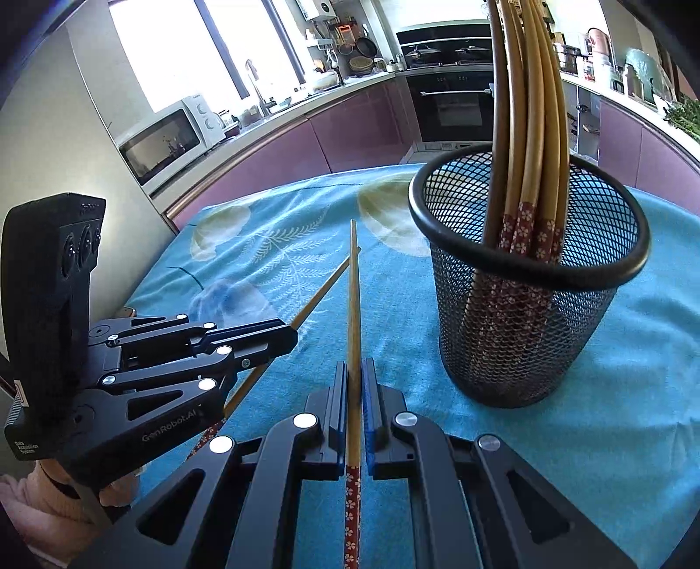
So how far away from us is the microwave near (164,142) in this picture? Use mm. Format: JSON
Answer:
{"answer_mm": 605}
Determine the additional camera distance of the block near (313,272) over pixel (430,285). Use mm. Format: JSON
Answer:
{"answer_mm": null}
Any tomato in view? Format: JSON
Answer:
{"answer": false}
